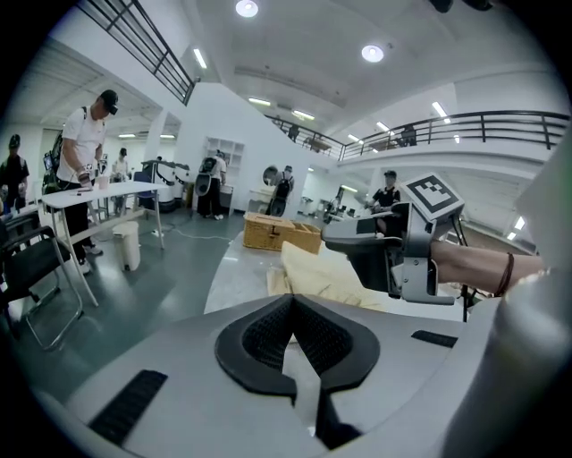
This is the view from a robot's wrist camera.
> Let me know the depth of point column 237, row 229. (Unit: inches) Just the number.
102.6
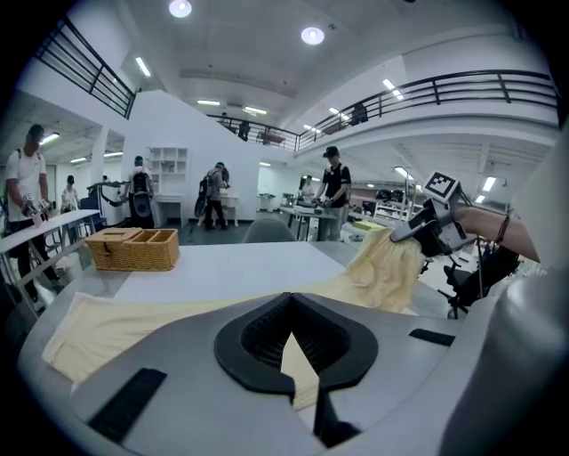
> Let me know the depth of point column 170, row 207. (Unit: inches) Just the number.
112.4
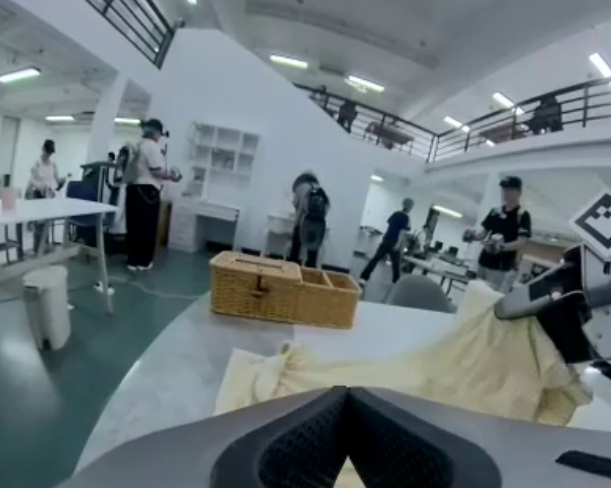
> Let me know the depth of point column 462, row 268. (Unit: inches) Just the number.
67.1
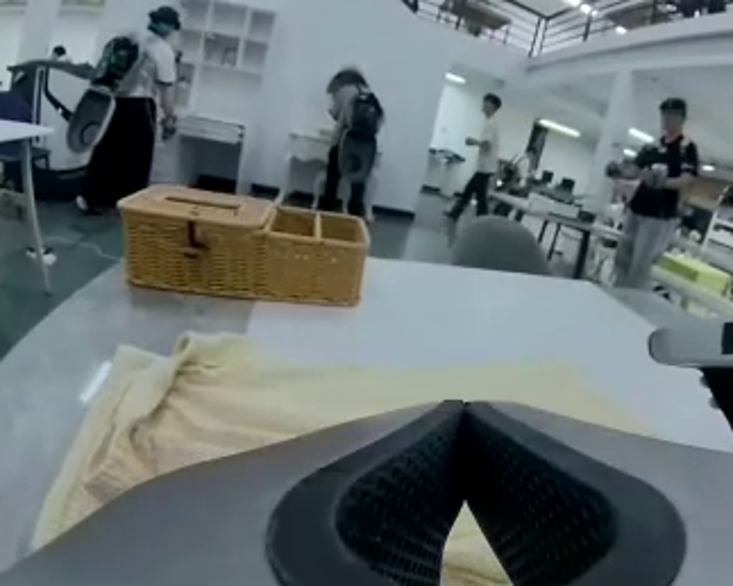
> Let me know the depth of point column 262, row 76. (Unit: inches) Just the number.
121.0
